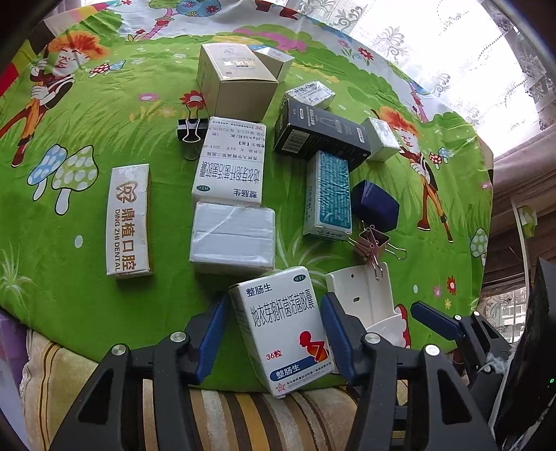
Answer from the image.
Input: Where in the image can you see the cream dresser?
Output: cream dresser not found
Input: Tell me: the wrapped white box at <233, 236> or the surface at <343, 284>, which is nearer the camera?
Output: the wrapped white box at <233, 236>
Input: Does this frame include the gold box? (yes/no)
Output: yes
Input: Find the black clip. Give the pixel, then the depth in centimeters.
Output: <189, 130>, 14 cm
